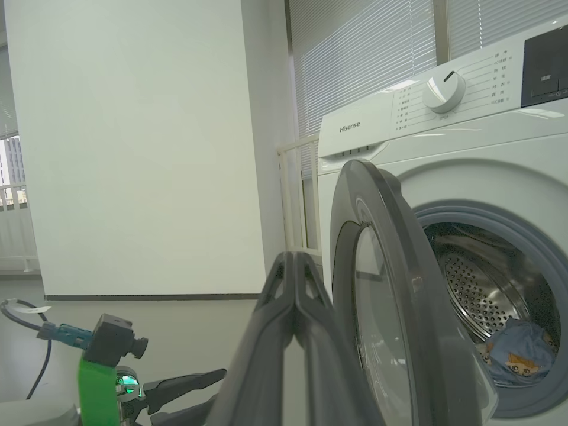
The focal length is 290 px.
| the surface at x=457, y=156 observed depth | 0.4 metres |
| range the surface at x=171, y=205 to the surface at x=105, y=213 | 0.5 metres |
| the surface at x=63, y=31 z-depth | 1.7 metres |
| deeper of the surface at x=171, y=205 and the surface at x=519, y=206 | the surface at x=171, y=205 |
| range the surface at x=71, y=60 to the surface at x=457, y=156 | 2.2 metres |
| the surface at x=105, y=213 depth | 1.8 metres |
